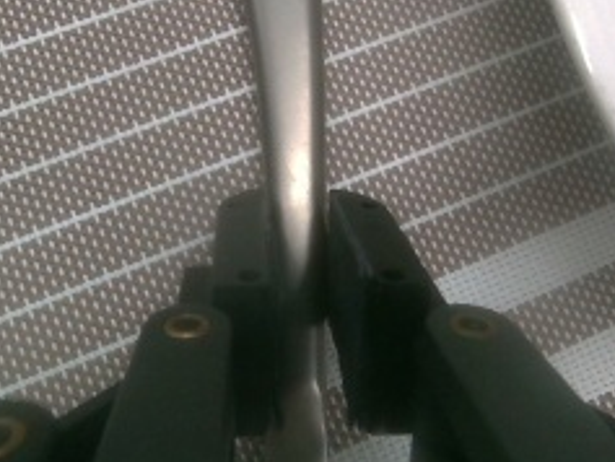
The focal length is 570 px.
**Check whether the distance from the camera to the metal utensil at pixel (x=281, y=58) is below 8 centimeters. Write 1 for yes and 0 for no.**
0

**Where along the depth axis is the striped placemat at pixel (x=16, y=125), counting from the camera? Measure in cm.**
The camera is 10.4 centimeters from the striped placemat at pixel (x=16, y=125).

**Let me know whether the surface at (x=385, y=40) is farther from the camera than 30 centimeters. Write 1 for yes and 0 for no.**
0

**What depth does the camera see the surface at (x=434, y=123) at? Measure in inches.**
4.7 inches or so.

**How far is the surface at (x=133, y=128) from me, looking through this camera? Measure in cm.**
That's 10.8 centimeters.

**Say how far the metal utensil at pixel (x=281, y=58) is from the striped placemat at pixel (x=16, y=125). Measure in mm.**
I'd say 53 millimeters.

